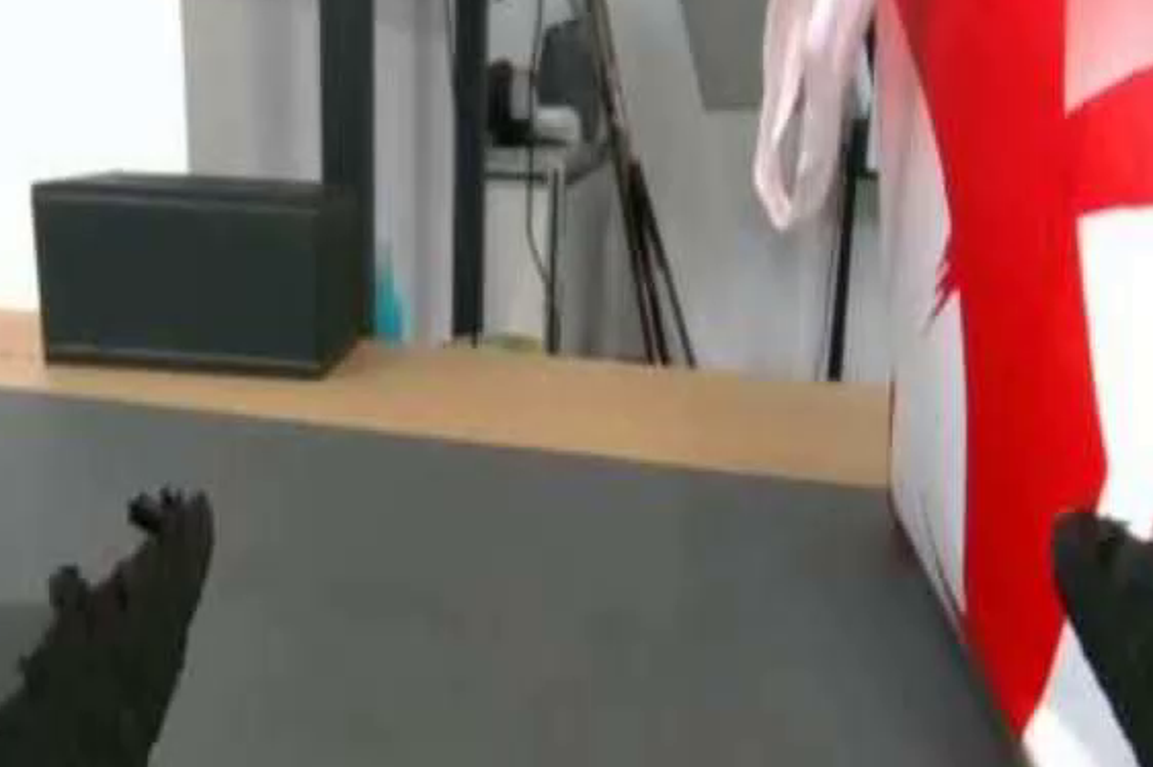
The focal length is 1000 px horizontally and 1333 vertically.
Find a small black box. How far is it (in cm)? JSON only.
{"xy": [163, 269], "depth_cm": 67.3}
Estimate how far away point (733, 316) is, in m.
3.00
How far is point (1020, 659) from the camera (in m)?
0.26
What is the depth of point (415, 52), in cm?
138.2
